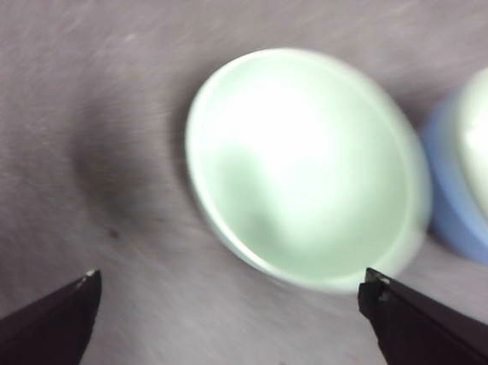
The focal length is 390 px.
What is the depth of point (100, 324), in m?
0.208
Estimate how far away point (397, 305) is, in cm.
11.0
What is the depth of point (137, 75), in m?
0.263
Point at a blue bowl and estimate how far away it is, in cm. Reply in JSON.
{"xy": [458, 221], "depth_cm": 24.7}
